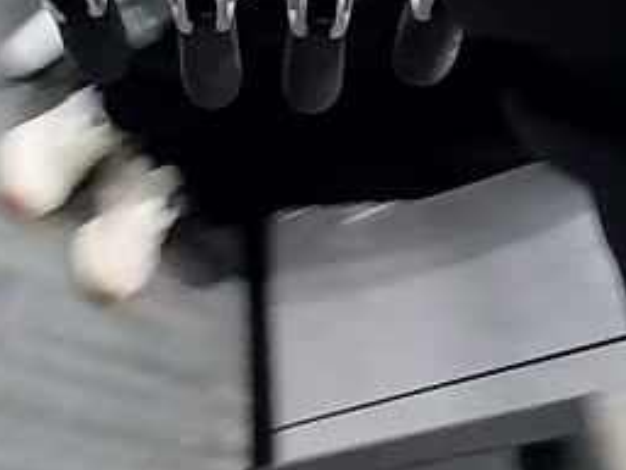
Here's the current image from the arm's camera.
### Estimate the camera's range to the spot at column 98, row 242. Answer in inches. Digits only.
35.3

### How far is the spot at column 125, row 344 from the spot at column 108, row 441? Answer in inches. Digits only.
4.5

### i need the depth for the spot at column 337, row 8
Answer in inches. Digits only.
5.9

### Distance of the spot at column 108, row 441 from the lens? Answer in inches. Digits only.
33.6

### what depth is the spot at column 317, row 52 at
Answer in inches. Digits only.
6.2

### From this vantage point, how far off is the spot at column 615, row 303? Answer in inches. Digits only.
32.3

